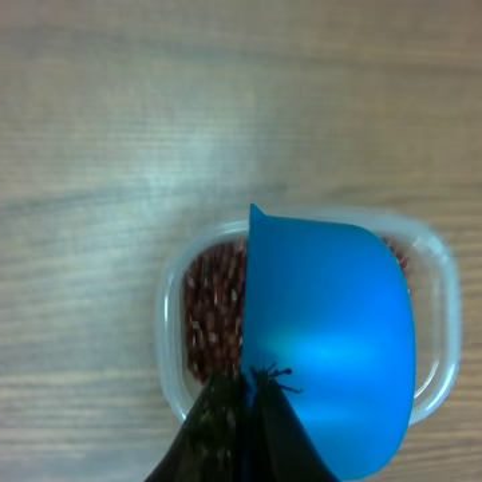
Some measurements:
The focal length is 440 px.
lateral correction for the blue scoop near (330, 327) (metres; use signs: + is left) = -0.02
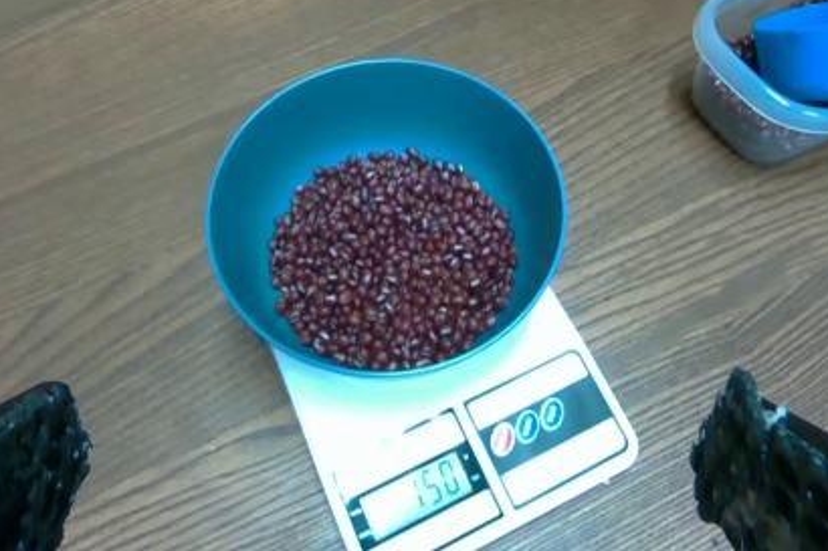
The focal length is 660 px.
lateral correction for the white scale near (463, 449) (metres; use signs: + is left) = -0.03
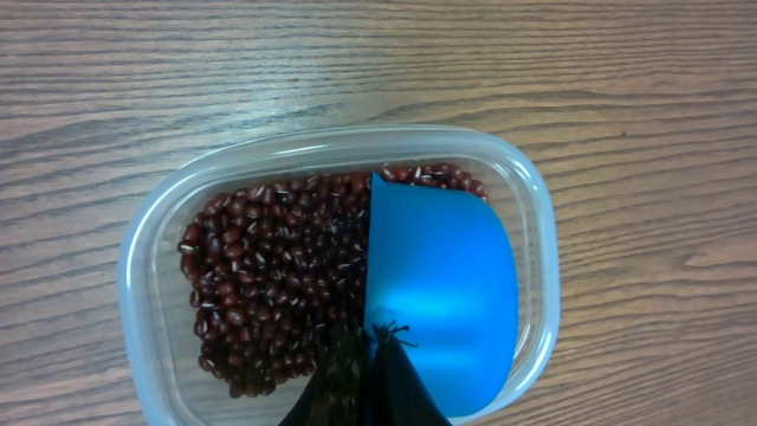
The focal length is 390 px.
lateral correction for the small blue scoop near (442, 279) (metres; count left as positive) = -0.02
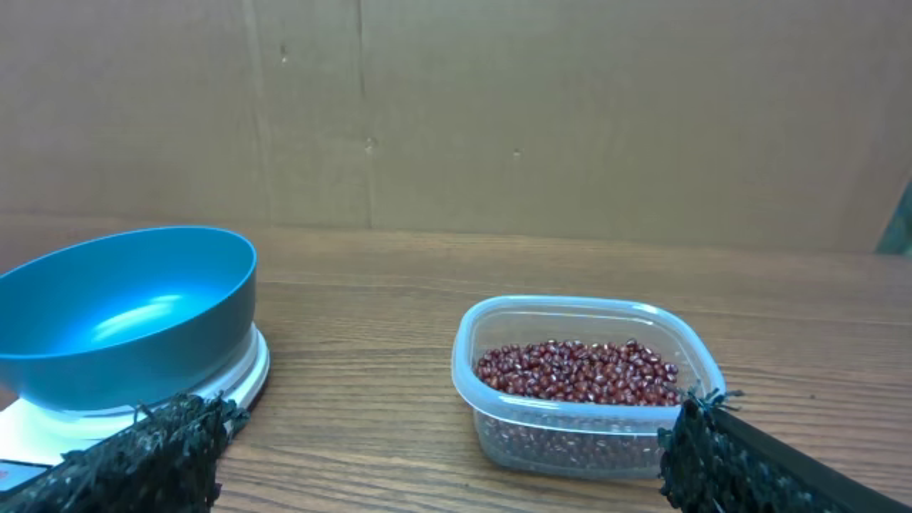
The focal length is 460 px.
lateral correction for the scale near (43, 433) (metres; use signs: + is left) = 0.26
